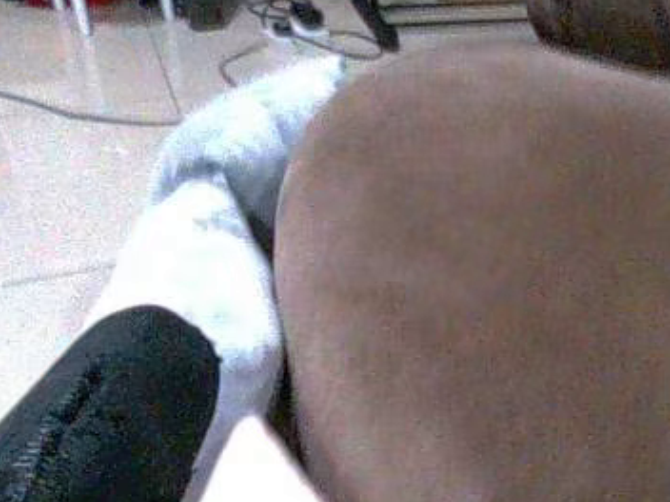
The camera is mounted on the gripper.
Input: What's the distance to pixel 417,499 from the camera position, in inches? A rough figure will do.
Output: I'd say 14 in.
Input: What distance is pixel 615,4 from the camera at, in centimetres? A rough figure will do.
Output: Depth: 74 cm.
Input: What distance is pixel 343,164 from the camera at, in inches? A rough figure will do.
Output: Roughly 23 in from the viewpoint.
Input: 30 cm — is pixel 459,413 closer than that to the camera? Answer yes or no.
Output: no
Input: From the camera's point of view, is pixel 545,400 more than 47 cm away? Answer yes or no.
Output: no
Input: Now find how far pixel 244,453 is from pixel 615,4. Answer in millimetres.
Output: About 571 mm, straight-line.
